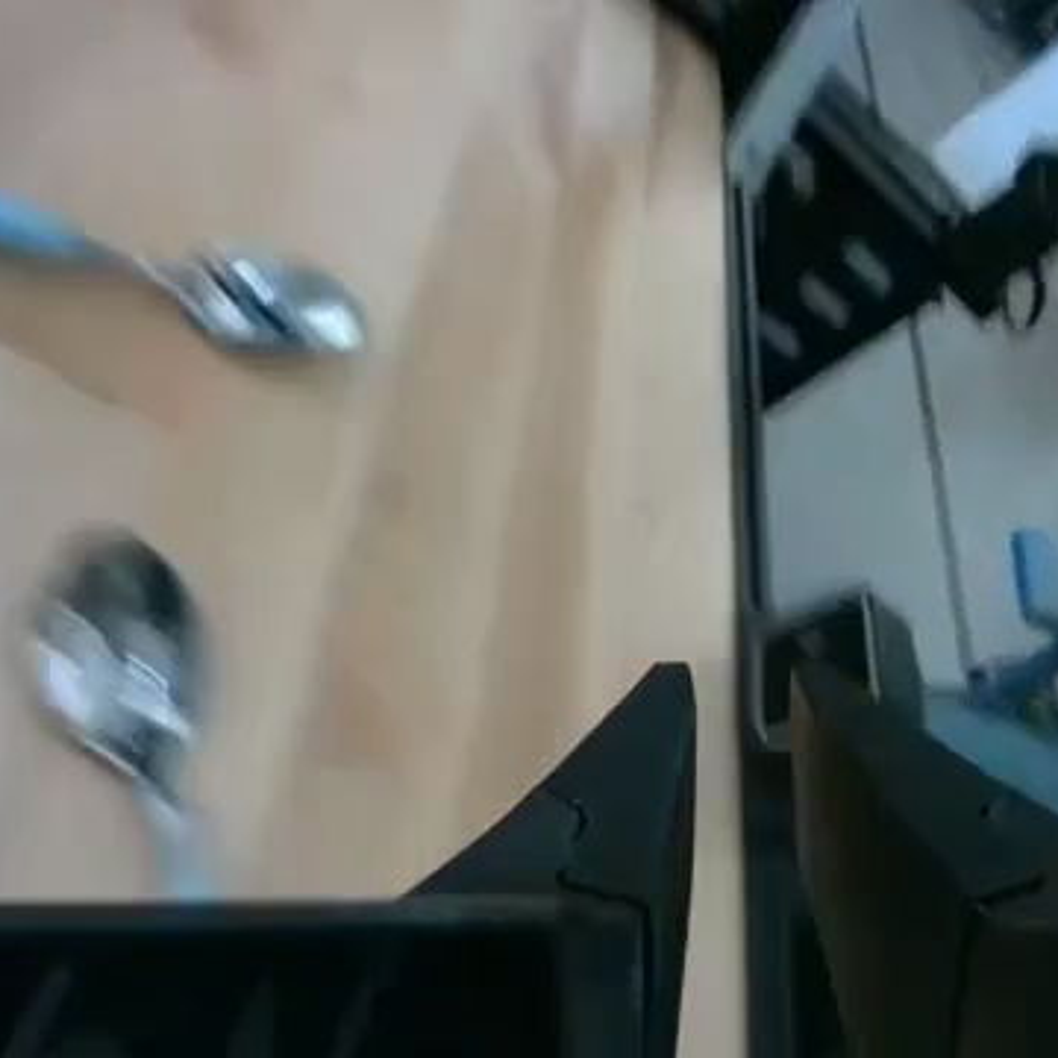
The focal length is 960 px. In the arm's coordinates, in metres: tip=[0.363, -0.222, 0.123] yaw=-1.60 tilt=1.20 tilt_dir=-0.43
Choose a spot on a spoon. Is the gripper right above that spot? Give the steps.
Spoon: pixel (116, 642)
Where the gripper would land: (239, 934)
Error right in the picture ≈ -0.039 m
Error up in the picture ≈ 0.047 m
Picture right, in the arm's axes = (cos(yaw), sin(yaw)) = (cos(-1.60), sin(-1.60)) = (-0.029, -1.000)
Picture up, in the arm's axes = (-sin(yaw), cos(yaw)) = (1.000, -0.029)
Move = error right * picture right + error up * picture up = -0.039 * (-0.029, -1.000) + 0.047 * (1.000, -0.029) = (0.048, 0.038) m
Goal = tip + move = (0.363, -0.222) + (0.048, 0.038) = (0.411, -0.184) m
Length of the move = sqrt(0.048^2 + 0.038^2) = 0.061 m
Lined up (within 0.02 m)? 0.061 >= 0.02, so no
